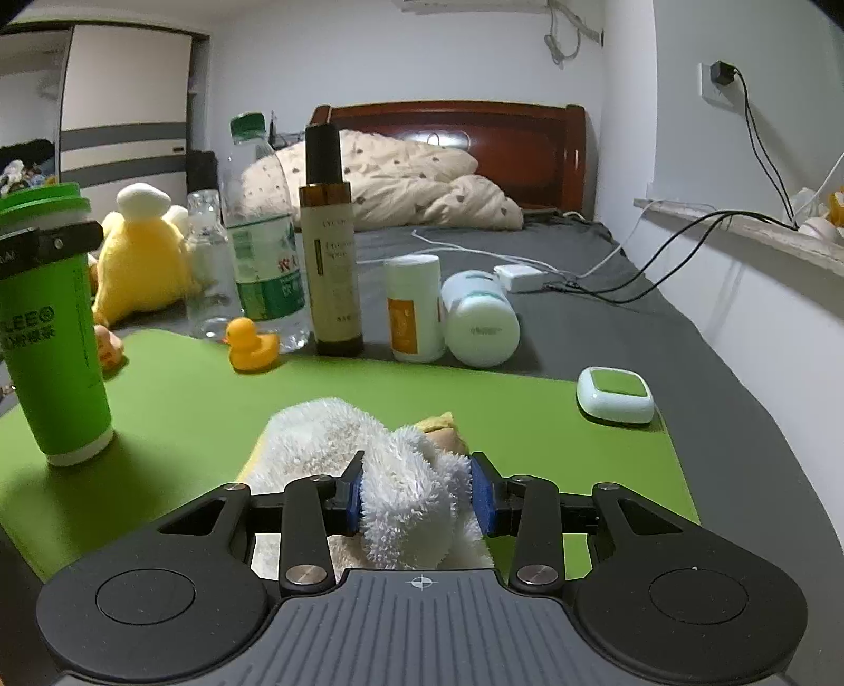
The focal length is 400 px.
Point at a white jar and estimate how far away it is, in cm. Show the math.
Pixel: (481, 325)
Opposite edges: (445, 321), (516, 315)
Size in pixels = √((516 − 445)² + (321 − 315)²) = 71 px
Physical size ≈ 5.4 cm
Depth = focal length × physical size ÷ size in pixels = 400 × 5.4 ÷ 71 = 30.4 cm
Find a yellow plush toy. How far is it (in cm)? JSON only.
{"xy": [142, 267], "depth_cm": 39.0}
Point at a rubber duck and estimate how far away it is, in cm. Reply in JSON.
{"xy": [253, 351], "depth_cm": 30.1}
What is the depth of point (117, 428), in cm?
21.8
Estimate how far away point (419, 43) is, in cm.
159.5
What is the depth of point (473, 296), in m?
0.301
